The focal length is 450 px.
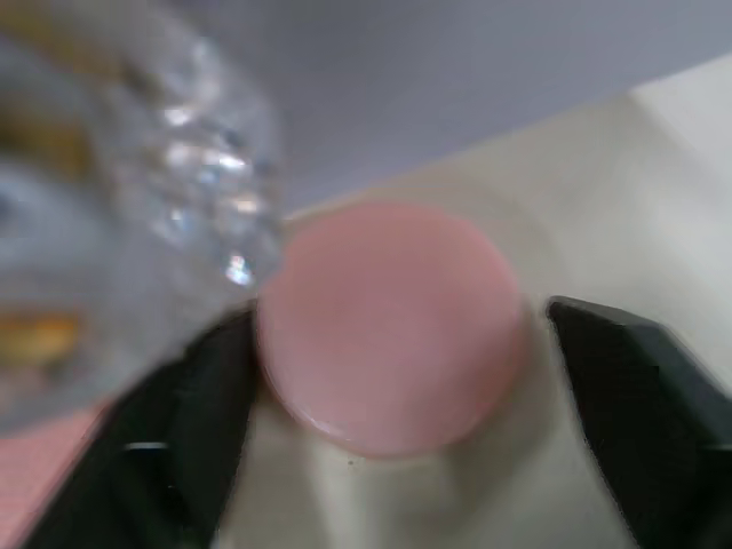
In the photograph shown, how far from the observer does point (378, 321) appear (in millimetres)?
95

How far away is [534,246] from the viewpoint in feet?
0.378

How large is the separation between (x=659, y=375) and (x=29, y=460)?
0.105 meters

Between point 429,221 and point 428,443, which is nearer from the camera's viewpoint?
point 428,443

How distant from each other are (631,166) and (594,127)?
0.017 meters

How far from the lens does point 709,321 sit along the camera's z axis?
4.16 inches

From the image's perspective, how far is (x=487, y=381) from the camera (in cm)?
9.0

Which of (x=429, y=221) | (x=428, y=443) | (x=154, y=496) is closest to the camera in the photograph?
(x=154, y=496)

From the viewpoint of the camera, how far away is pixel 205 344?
78mm

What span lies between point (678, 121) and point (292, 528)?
15.5 cm

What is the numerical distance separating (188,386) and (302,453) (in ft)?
0.111

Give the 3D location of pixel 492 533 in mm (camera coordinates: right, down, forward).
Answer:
(24, 50, 86)

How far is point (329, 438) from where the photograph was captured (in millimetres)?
85

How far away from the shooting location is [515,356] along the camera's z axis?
9.3cm

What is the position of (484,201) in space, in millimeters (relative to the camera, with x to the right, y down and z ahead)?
(32, -19, 122)

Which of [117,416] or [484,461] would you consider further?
[484,461]

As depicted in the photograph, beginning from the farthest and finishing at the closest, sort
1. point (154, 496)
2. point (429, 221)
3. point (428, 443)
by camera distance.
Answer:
point (429, 221)
point (428, 443)
point (154, 496)

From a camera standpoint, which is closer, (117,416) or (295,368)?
(117,416)

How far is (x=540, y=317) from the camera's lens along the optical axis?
106 millimetres

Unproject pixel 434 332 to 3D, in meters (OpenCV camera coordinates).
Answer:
(0.014, 0.012, 0.094)

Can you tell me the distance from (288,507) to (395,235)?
0.199ft

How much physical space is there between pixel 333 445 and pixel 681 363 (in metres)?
0.064

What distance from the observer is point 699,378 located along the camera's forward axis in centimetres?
6.5
